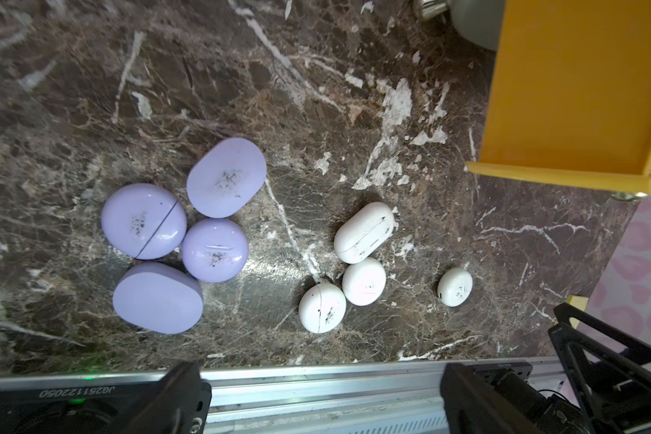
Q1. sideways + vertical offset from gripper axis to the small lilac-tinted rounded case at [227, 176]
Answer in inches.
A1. Shift 2.5 inches left and 1.5 inches up.

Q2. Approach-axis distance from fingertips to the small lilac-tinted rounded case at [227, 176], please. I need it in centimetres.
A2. 11.1 centimetres.

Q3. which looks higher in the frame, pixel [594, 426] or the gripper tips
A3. The gripper tips are higher in the frame.

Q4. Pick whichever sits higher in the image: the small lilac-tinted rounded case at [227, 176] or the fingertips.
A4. The small lilac-tinted rounded case at [227, 176] is higher in the image.

